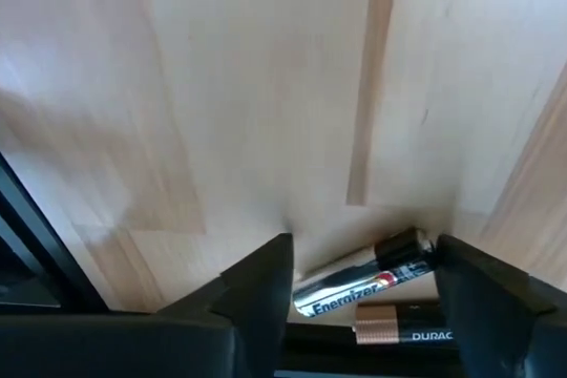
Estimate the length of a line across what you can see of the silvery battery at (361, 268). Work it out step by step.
Physical span: about 1.4 cm
Edge pixels: (354, 251), (371, 294)
Apparent span = sqrt((371 - 354)^2 + (294 - 251)^2) = 46 px
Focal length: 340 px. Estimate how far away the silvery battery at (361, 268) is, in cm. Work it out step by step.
Depth = focal length * physical span / apparent span = 340 * 1.4 / 46 = 10.3 cm
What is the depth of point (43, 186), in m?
0.107
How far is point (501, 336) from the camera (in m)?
0.069
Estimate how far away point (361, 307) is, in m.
0.129
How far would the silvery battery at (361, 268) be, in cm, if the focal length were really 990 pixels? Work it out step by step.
Depth = focal length * physical span / apparent span = 990 * 1.4 / 46 = 30.1 cm
